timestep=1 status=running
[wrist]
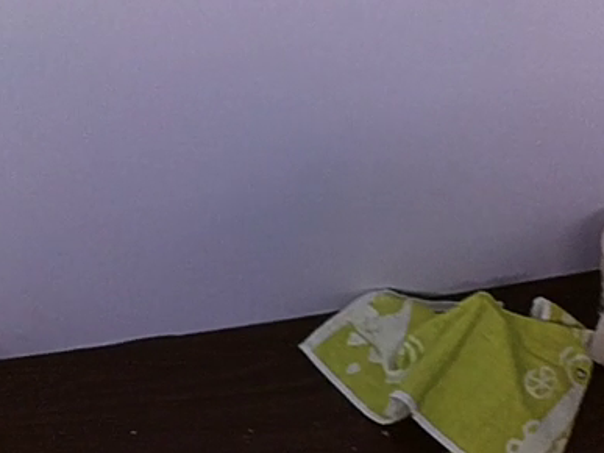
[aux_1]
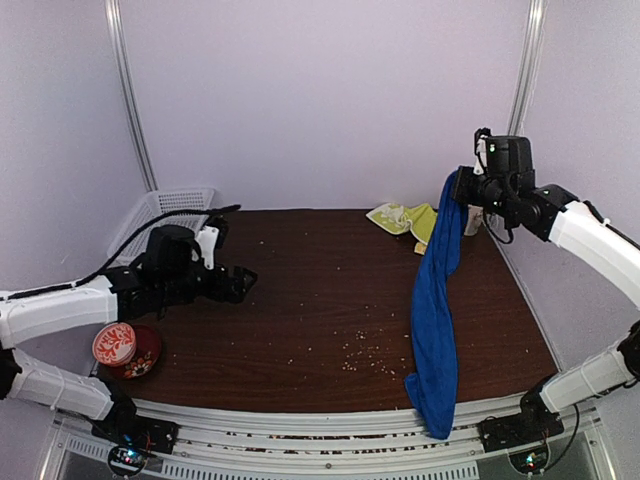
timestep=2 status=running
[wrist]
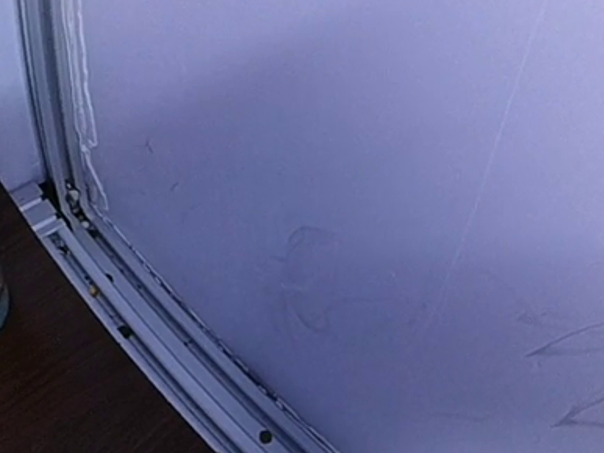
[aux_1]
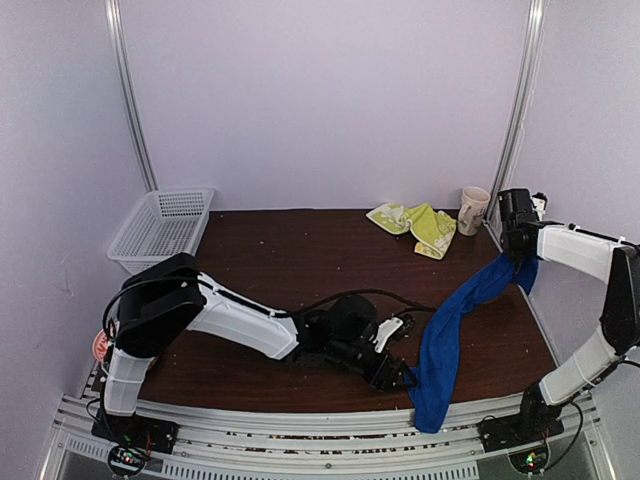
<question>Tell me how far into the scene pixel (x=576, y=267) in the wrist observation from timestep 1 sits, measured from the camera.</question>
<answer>52.1 centimetres</answer>
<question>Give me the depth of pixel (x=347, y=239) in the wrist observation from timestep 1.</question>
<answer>52.8 centimetres</answer>
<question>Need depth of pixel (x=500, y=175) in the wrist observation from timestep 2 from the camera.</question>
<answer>15.7 centimetres</answer>
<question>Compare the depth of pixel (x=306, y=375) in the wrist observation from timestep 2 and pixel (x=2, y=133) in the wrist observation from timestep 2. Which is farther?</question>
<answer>pixel (x=2, y=133) in the wrist observation from timestep 2</answer>
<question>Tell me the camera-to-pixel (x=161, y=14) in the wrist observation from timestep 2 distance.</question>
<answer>26.0 centimetres</answer>
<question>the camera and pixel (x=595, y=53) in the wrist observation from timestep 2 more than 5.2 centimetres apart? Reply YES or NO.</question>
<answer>YES</answer>
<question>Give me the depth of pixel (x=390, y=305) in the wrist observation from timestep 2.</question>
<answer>22.3 centimetres</answer>
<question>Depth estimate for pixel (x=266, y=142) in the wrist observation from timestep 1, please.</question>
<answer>47.1 centimetres</answer>
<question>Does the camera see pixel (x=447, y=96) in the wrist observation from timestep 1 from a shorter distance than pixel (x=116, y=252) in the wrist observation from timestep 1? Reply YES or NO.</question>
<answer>YES</answer>
